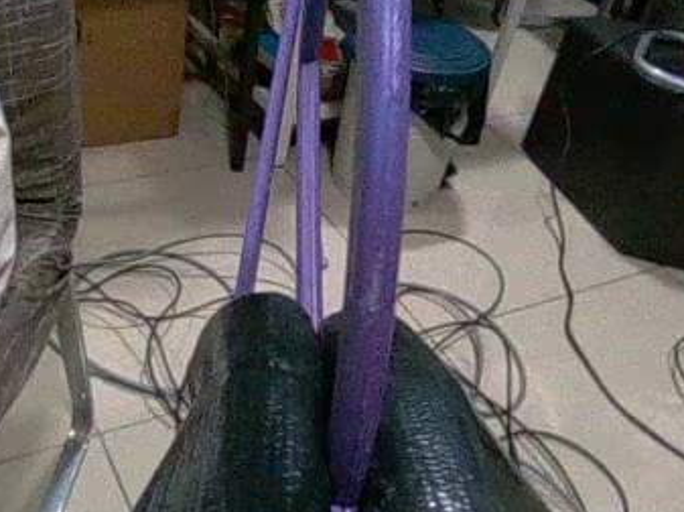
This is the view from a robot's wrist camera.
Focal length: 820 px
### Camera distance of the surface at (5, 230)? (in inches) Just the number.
24.2

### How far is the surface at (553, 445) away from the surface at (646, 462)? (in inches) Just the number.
5.3

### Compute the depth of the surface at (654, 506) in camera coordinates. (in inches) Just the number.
46.6

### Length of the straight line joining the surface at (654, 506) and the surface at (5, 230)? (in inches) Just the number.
38.1

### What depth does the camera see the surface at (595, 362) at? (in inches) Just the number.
54.0

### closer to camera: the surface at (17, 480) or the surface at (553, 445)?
surface at (17, 480)

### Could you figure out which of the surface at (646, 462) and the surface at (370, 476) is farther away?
surface at (646, 462)

